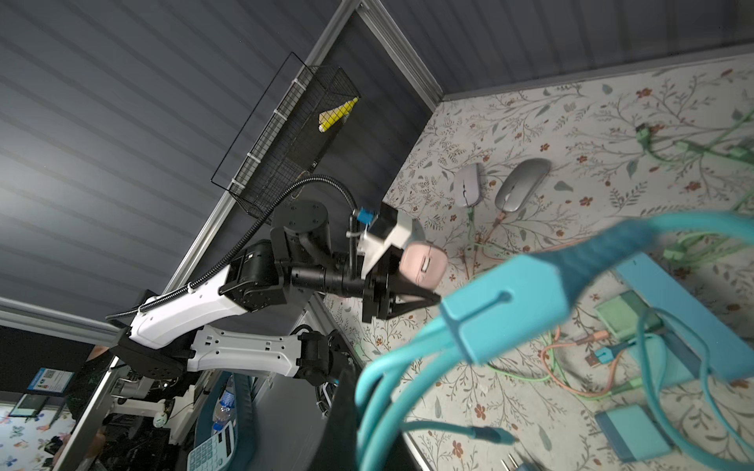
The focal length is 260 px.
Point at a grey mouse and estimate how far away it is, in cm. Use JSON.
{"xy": [519, 185], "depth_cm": 49.4}
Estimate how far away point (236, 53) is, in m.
0.614
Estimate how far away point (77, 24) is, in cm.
48.7
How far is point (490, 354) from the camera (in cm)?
6.4
